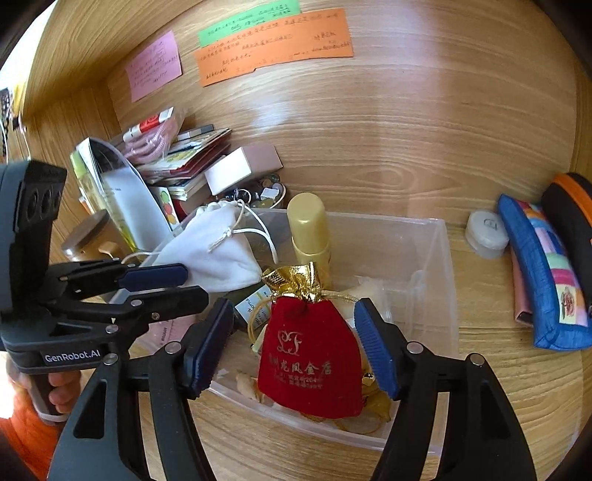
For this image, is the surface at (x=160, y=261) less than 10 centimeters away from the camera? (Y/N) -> N.
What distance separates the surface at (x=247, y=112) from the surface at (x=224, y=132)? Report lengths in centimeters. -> 4.4 centimeters.
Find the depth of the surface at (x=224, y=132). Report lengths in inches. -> 11.0 inches.
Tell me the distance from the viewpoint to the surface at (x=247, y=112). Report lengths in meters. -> 0.263 meters.
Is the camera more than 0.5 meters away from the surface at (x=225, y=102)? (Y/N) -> N.
